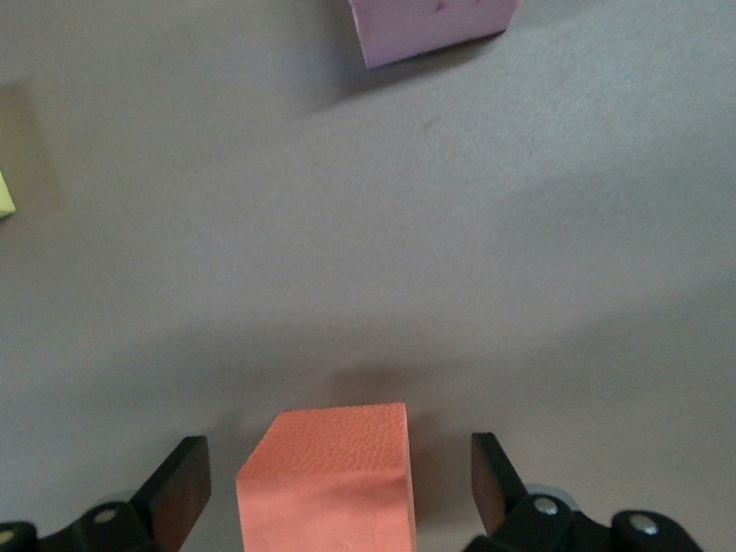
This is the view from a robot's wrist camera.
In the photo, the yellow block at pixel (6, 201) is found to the left of the gripper.
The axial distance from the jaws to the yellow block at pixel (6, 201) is 6.2 centimeters.
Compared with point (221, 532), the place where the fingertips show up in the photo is higher.
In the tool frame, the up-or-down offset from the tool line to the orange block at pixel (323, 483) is 0.7 centimeters down.
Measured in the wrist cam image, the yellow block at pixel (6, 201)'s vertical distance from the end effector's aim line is 9.0 centimeters up.
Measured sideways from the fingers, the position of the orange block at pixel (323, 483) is 0.5 centimeters left.
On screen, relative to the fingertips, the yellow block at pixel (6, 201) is higher.
